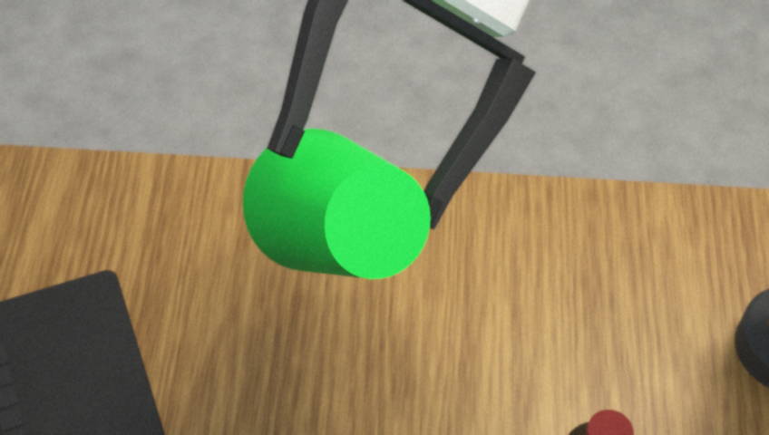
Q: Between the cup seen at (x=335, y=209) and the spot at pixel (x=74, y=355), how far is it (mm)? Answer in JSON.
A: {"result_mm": 423}
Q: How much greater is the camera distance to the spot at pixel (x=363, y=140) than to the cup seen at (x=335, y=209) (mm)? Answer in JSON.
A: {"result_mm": 1695}
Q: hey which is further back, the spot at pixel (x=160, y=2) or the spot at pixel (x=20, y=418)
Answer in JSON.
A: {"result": "spot at pixel (x=160, y=2)"}
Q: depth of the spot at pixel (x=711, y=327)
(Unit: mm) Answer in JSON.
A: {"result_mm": 999}
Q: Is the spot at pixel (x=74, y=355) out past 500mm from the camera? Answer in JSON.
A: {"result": true}
